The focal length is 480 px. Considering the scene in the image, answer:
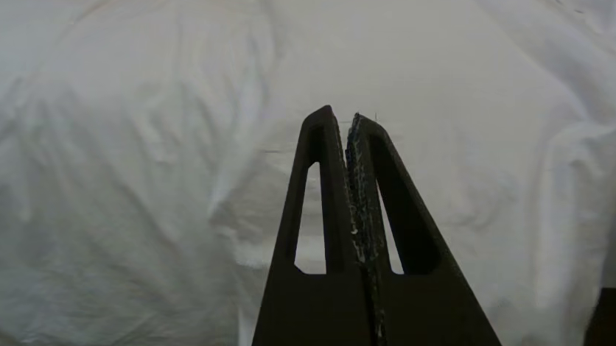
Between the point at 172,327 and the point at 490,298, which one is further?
the point at 172,327

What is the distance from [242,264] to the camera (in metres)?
0.440

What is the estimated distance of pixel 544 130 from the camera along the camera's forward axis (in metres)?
0.396

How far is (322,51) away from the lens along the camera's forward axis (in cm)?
43.4

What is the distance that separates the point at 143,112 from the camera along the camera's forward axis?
0.484 meters

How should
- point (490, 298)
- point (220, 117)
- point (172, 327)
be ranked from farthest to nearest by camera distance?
point (172, 327) → point (220, 117) → point (490, 298)

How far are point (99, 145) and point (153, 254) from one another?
128 mm

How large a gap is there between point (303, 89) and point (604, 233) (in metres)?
0.289

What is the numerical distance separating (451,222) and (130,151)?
32.0cm

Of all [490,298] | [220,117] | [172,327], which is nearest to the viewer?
[490,298]

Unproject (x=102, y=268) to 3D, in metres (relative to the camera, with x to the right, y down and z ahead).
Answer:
(-0.227, 0.105, 0.531)

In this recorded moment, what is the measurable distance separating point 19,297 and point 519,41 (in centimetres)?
60.2

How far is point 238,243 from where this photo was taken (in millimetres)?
439

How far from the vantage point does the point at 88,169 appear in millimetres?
495

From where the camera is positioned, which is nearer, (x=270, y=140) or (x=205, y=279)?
(x=270, y=140)

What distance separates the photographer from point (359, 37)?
438mm

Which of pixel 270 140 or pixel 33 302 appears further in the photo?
pixel 33 302

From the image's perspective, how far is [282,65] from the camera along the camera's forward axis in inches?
17.01

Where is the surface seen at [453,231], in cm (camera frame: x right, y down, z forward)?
(11.9, 4.8, 39.1)

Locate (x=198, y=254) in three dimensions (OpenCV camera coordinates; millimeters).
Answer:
(-115, 85, 504)

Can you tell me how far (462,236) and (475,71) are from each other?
0.146 metres

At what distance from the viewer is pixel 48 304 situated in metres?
0.559

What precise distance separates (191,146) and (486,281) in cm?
30.0
